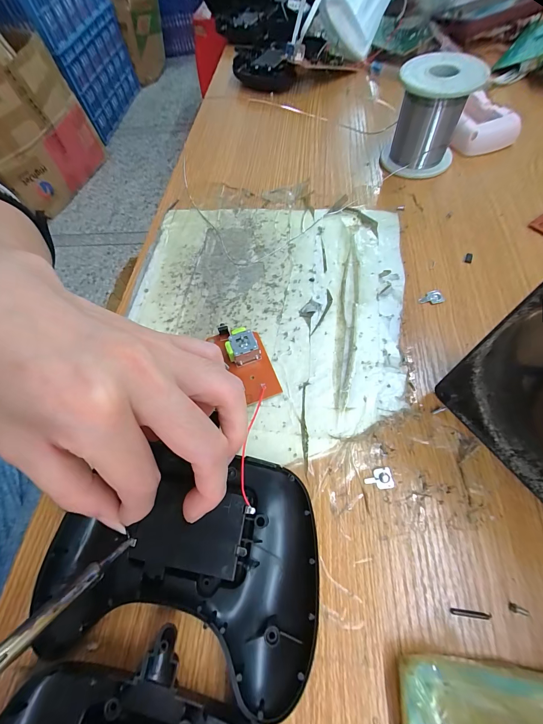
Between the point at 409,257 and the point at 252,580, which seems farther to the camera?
the point at 409,257

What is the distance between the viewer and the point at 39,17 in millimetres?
1291

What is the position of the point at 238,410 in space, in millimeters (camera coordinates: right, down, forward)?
(-15, 22, 130)

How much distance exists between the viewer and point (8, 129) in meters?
1.166

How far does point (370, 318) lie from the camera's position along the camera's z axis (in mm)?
198

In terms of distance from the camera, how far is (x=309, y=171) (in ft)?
0.921

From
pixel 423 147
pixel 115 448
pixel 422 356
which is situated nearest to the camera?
pixel 115 448

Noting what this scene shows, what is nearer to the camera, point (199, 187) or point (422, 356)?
point (422, 356)

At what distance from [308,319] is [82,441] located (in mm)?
150

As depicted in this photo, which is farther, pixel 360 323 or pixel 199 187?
pixel 199 187

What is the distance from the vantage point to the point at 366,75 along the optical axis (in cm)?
36.6

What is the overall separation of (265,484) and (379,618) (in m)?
0.075

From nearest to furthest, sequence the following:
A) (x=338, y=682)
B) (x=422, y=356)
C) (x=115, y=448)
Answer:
(x=115, y=448) → (x=338, y=682) → (x=422, y=356)

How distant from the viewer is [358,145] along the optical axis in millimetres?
293

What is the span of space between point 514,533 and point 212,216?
296 mm

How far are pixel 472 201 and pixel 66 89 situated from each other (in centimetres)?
206.1

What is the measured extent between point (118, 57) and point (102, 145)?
53.6 centimetres

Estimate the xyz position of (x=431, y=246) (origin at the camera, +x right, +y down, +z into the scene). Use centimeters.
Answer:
(12.5, -9.0, 22.7)

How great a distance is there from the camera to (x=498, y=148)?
272 mm

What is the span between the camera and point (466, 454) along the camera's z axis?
0.506 feet

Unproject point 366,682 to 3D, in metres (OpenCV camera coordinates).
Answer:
(0.039, 0.133, 0.120)

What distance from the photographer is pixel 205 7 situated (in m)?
1.203

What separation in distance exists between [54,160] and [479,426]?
6.530ft
